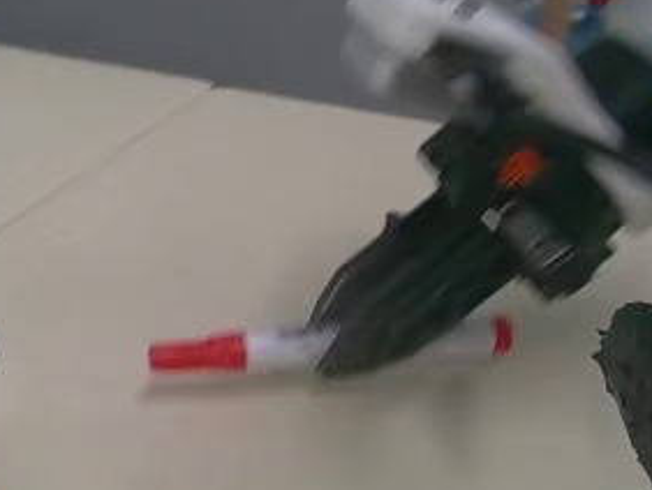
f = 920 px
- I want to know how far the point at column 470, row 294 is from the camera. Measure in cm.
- 29.6 centimetres
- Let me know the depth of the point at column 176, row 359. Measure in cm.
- 32.6 centimetres
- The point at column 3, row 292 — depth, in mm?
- 396 millimetres
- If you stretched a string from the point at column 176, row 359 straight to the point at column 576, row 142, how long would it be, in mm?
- 155 millimetres
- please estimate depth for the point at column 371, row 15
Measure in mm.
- 254 millimetres
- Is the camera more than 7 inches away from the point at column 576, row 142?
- yep
